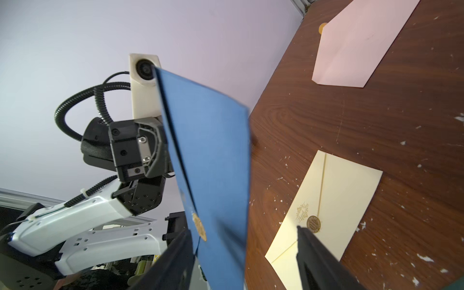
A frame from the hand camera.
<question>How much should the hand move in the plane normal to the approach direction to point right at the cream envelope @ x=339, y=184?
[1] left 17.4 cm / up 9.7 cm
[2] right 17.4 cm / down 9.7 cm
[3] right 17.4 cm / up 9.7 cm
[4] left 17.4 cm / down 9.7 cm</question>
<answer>2</answer>
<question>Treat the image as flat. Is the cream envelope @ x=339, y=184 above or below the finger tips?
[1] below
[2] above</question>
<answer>2</answer>
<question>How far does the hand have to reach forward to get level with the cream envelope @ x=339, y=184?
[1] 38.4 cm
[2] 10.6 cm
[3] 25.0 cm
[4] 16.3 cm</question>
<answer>4</answer>
